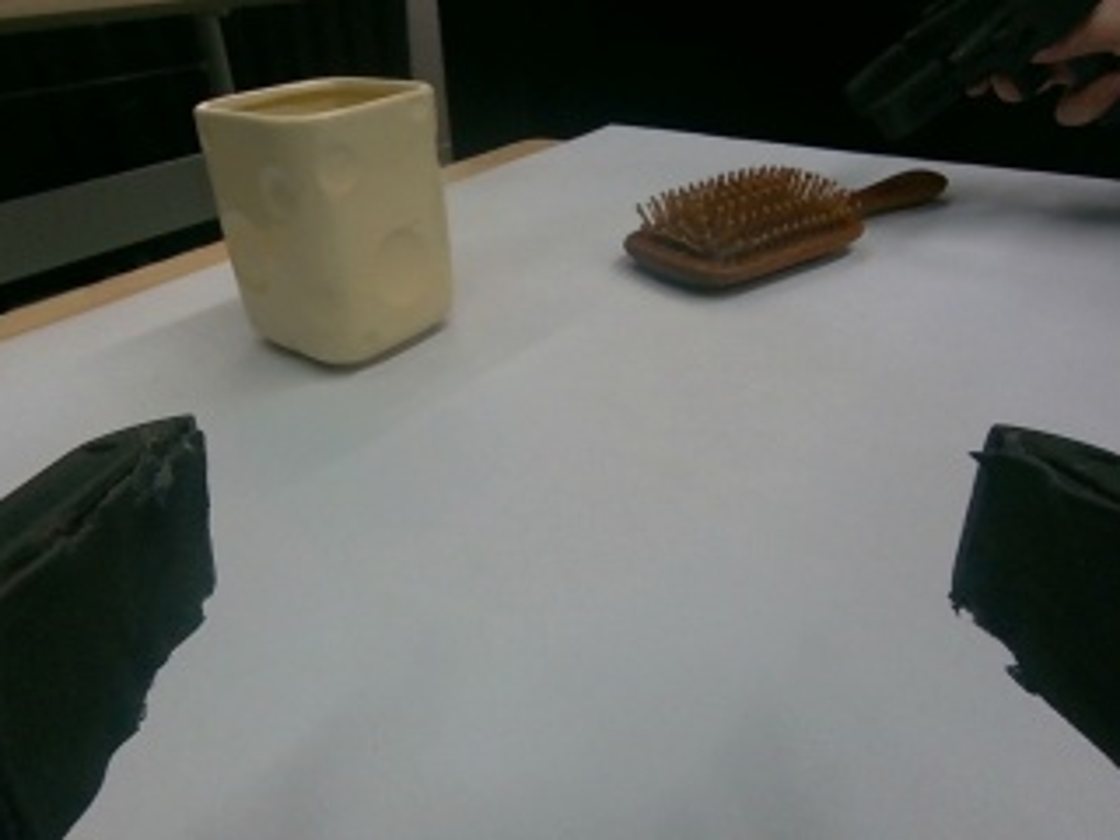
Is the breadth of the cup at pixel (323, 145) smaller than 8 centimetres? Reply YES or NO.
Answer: NO
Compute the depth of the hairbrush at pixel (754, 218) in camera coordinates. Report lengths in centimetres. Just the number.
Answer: 40.7
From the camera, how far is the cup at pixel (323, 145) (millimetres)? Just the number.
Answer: 289
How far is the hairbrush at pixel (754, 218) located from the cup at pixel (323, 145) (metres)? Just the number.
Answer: 0.234
